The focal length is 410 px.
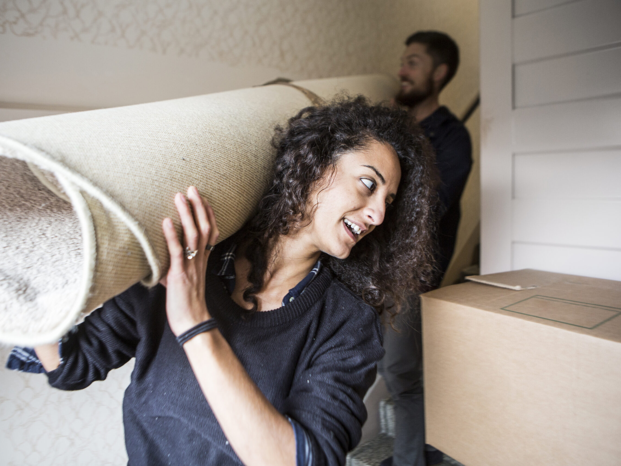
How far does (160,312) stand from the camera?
0.89 meters

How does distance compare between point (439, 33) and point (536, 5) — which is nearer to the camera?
point (536, 5)

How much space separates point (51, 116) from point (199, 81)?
3.19 feet

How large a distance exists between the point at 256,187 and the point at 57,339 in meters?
0.42

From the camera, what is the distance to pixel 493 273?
1463 mm

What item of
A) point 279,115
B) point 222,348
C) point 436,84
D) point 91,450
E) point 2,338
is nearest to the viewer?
point 2,338

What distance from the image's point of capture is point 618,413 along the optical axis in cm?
80

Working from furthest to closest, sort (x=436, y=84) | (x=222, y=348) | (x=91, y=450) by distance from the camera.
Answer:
(x=436, y=84) > (x=91, y=450) > (x=222, y=348)

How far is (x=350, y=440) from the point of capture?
0.79 meters

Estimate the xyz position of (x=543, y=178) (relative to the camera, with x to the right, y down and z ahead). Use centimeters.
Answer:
(80, -19, 144)

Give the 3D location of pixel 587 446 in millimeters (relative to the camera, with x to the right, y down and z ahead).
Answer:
(551, 425, 841)

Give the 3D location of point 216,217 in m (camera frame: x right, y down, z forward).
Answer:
(-0.15, -0.03, 0.66)

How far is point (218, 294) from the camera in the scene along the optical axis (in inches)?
33.2

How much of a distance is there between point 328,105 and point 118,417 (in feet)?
3.93

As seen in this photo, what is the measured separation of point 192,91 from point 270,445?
120 centimetres

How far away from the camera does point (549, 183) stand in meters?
1.43

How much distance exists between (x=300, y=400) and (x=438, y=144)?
1.25 metres

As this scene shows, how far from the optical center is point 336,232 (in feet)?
2.79

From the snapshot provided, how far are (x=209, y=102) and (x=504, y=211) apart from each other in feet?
3.94

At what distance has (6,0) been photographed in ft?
3.36

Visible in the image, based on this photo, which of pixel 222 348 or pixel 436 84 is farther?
pixel 436 84

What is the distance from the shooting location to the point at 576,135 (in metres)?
1.36
